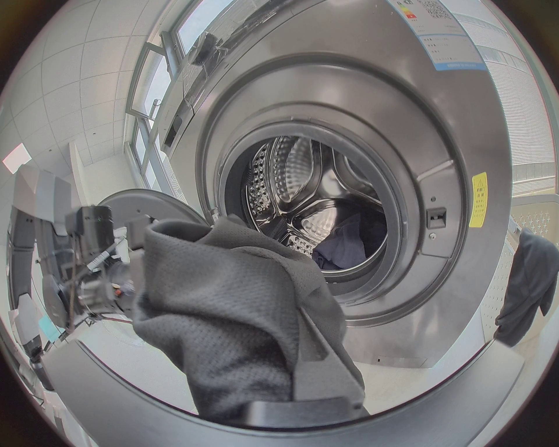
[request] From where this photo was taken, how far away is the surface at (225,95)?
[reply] 167 mm
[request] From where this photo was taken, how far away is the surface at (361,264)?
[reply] 264 mm
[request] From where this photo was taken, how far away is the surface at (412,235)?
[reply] 132 mm
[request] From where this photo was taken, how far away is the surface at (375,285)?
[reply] 184 mm
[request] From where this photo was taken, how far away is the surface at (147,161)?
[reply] 2284 mm
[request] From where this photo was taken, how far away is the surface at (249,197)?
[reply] 356 mm
